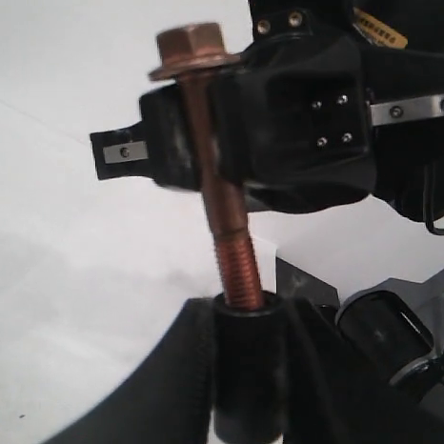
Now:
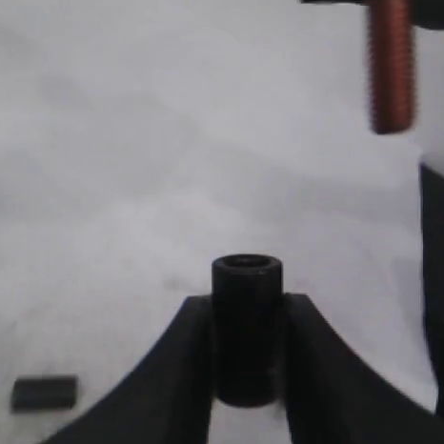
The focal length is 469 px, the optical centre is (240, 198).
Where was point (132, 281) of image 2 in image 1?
[3, 340]
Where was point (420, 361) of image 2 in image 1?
hidden
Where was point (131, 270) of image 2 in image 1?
[3, 330]
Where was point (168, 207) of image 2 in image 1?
[47, 275]
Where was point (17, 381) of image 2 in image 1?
out of view
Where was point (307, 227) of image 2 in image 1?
[182, 294]
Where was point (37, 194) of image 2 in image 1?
out of view
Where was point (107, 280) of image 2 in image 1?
out of view
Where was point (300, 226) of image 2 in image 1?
[175, 293]
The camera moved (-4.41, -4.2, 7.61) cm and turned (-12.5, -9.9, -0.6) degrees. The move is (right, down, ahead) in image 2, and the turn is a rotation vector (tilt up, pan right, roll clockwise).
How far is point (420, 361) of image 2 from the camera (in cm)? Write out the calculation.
Match in image 1: hidden, so can't triangulate
Depth by eye ≈ 44.9 cm
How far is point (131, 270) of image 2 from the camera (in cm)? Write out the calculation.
Match in image 1: (3, 330)
Lens distortion: small
With the camera's turn undone = (3, 330) rotated by (12.5, 9.9, 0.6) degrees = (103, 217)
Disparity in y = 217 - 270 = -53 px
Pixels from centre = 217 - 198 = 19 px
Depth = (focal length * move down - pixels from centre * move ahead) / disparity = (469 * (-4.2) - 19 * 7.61) / (-53) = (-1969.8 - 144.59) / (-53) = -2114.39 / (-53) = 39.9 cm
